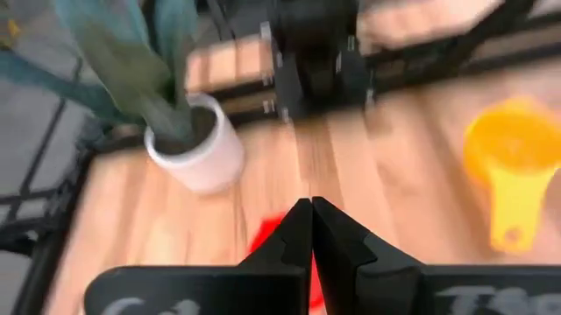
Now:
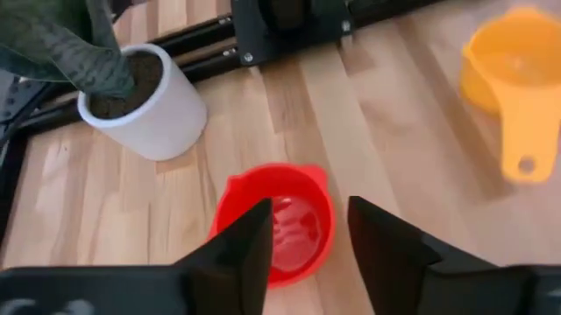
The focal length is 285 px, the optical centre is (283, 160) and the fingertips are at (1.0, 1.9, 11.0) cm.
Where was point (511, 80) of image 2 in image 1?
[505, 163]
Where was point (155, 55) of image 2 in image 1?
[211, 108]
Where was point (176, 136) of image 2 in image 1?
[219, 175]
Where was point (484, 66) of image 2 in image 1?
[482, 147]
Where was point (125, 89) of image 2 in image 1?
[185, 134]
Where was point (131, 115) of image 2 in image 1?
[187, 156]
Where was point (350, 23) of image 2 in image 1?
[373, 90]
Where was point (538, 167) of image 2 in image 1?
[519, 238]
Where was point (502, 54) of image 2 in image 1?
[499, 138]
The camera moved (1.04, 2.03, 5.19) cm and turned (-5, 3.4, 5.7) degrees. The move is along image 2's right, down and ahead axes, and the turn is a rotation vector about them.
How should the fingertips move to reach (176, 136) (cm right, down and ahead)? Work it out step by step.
Match in image 1: (219, 175)
Lens distortion: small
Corrected for the turn = (219, 175) rotated by (5, -3.4, -5.7) degrees = (202, 157)
Shift in x = 202 − 176 = 26 px
Pixels from centre = 202 − 283 = -81 px
Depth = (focal length × move right − pixels from centre × move ahead) / shift = (285 × 1.04 − (-81) × 5.19) / 26 = (296.4 − (-420.39)) / 26 = 716.79 / 26 = 27.6 cm
Right of the camera = (x − centre x) × depth / focal length = (176 − 283) × 27.6 / 285 = -10.4 cm
Down from the camera = (y − centre y) × depth / focal length = (136 − 160) × 27.6 / 285 = -2.3 cm
Offset = (right, down, depth) − fingertips = (-10.4, -2.3, 27.6) − (1.0, 1.9, 11.0) = (-11.4, -4.2, 16.6) cm
Between the fingers? no
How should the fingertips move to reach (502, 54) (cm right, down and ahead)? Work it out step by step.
Match in image 1: (499, 138)
Lens distortion: small
Corrected for the turn = (499, 138) rotated by (5, -3.4, -5.7) degrees = (472, 94)
Shift in y = 94 − 54 = 40 px
Pixels from centre = 94 − 160 = -66 px
Depth = (focal length × move down − pixels from centre × move ahead) / shift = (285 × 2.03 − (-66) × 5.19) / 40 = (578.55 − (-342.54)) / 40 = 921.09 / 40 = 23.0 cm
Right of the camera ≈ 18.0 cm
Down from the camera ≈ -8.7 cm
Offset = (right, down, depth) − fingertips = (18.0, -8.7, 23.0) − (1.0, 1.9, 11.0) = (17.0, -10.6, 12.0) cm
Between the fingers? no
